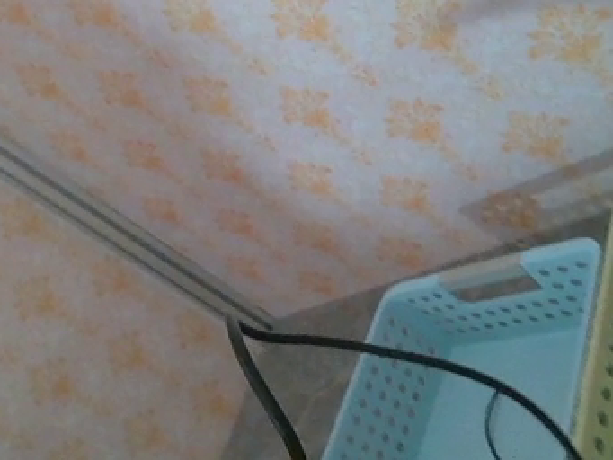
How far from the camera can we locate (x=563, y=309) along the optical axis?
502mm

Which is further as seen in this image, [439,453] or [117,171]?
[117,171]

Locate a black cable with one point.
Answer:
(274,417)

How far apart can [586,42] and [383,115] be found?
0.17 metres

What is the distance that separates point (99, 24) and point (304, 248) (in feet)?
1.04

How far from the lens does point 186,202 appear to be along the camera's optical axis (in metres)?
0.78

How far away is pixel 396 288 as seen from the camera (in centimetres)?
58.6

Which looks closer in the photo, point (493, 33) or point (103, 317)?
point (493, 33)

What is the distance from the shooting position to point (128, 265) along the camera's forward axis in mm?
866

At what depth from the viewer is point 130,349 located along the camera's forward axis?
838 millimetres

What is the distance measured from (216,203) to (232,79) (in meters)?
0.20

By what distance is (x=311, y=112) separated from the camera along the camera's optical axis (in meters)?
0.60

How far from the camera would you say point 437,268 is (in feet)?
2.36

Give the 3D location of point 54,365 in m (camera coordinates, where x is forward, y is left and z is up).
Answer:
(0.781, 0.281, -0.152)

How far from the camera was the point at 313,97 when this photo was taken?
1.923ft

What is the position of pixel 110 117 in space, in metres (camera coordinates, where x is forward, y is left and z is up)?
(0.702, 0.196, 0.112)

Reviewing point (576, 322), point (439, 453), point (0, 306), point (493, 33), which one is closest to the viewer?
point (493, 33)

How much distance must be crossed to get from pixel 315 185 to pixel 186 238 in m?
0.23
